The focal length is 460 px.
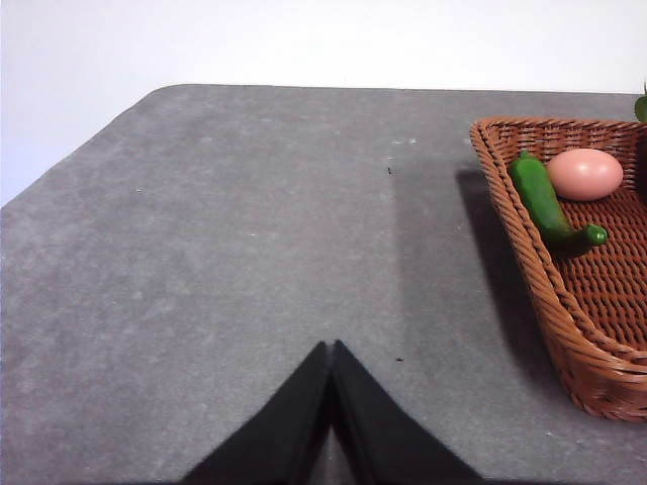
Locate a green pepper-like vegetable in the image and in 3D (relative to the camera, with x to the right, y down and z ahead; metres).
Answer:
[546,202], at (0.159, -0.030, 0.342)

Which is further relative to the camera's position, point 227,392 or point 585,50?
point 585,50

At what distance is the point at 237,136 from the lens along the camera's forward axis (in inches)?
21.41

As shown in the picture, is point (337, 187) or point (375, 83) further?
point (375, 83)

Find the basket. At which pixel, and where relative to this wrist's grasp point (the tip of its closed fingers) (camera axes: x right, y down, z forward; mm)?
(531, 274), offset (101, -14, 113)

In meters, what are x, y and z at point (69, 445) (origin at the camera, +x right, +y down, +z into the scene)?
(-0.127, 0.098, 0.223)

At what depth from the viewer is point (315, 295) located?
31.3 cm

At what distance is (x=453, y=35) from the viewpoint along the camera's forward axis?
2.178 ft

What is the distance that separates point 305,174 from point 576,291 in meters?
0.266

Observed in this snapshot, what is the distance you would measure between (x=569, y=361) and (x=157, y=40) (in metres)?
0.696

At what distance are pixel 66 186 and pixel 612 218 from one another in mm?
483

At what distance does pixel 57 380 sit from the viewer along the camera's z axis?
25.4cm

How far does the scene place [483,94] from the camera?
2.218 ft

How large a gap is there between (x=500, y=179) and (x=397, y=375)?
0.156 metres

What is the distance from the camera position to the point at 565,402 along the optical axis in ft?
0.799

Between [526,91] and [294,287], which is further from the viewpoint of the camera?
[526,91]

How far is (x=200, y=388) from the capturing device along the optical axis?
25.0cm

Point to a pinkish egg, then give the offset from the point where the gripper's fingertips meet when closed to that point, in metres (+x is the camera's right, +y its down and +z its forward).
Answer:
(585, 172), offset (0.202, -0.086, 0.245)

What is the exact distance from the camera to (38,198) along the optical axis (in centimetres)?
41.9

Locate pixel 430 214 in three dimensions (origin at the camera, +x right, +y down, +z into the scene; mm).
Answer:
(86, -25, 400)
